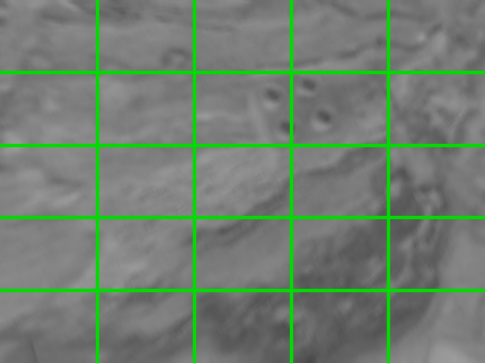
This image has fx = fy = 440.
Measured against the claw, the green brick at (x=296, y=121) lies right.
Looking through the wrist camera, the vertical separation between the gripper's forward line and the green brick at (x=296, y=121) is 0.021 m up.
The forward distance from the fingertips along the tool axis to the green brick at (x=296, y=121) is 0.108 m.
